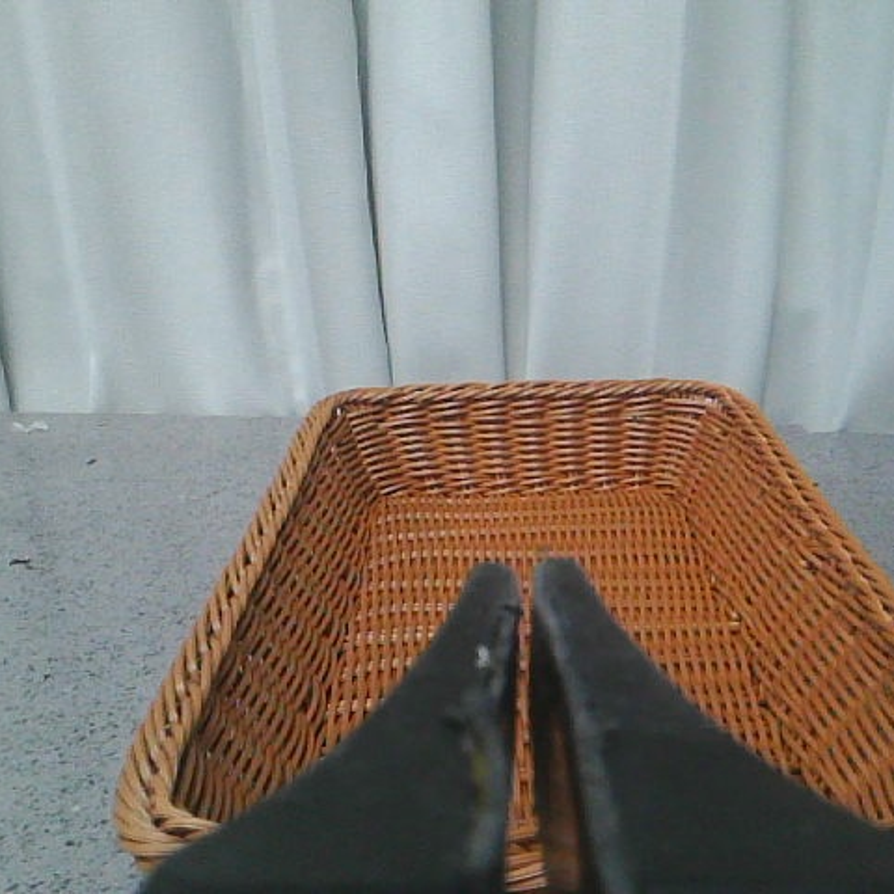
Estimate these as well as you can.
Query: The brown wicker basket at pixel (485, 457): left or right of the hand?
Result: For the brown wicker basket at pixel (485, 457), it's left.
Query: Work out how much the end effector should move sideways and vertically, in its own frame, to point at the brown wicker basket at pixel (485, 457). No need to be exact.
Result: The in-plane displacement from the gripper axis to the brown wicker basket at pixel (485, 457) amounts to 0.01m left and 0.14m down.
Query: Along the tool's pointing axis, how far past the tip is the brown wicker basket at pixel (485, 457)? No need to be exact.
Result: Close to 0.38m.
